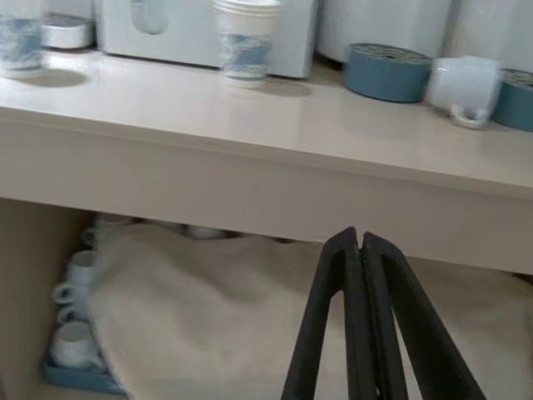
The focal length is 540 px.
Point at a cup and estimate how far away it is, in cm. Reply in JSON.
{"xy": [466, 86], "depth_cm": 65.9}
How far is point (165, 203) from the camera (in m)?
0.576
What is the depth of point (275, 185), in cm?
55.4
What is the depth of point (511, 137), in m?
0.665
